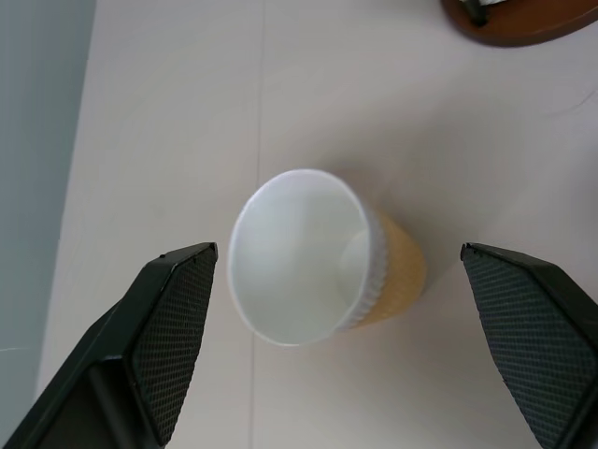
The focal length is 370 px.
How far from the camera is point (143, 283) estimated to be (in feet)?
0.23

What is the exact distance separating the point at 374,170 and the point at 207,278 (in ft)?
0.58

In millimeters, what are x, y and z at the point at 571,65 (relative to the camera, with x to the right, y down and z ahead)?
(140, -83, 186)

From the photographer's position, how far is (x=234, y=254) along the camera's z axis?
178 millimetres

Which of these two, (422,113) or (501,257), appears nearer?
(501,257)

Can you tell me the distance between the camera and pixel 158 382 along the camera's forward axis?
0.218 feet

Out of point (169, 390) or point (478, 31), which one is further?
point (478, 31)

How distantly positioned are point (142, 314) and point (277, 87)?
0.28 metres

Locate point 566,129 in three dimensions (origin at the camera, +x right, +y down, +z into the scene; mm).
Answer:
(136, -49, 184)

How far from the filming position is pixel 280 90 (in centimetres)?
31.1

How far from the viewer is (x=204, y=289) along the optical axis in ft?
0.30

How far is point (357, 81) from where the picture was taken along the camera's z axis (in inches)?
10.43

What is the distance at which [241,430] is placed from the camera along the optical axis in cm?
27.0

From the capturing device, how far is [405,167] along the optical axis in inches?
9.19

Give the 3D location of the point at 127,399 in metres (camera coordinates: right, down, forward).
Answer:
(-0.028, 0.029, 0.060)

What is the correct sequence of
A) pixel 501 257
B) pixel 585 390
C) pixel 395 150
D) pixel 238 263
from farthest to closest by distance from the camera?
pixel 395 150 → pixel 238 263 → pixel 501 257 → pixel 585 390

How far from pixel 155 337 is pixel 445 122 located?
0.21 meters

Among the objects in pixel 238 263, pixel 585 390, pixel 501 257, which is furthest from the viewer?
pixel 238 263

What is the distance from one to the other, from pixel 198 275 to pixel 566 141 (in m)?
0.19

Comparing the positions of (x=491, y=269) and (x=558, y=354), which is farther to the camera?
(x=491, y=269)

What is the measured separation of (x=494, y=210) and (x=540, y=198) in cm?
2.2

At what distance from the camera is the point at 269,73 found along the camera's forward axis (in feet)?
1.06
